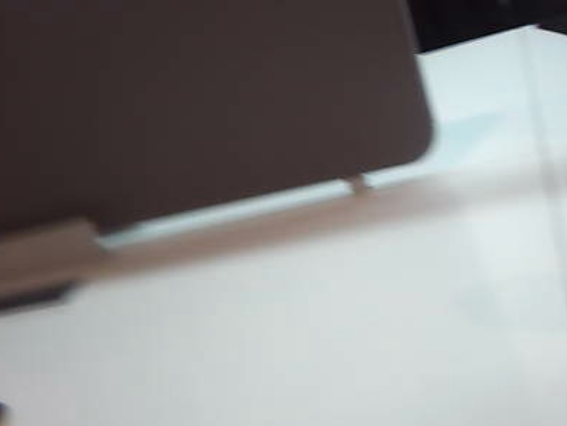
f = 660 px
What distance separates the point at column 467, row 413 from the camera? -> 35.6 centimeters.
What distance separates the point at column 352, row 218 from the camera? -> 68.4 centimeters.
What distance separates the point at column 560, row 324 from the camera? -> 39.9 centimeters.
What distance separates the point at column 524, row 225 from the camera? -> 53.9 centimeters.
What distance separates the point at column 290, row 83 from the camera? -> 69.4 centimeters.
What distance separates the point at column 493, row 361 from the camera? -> 39.0 centimeters.
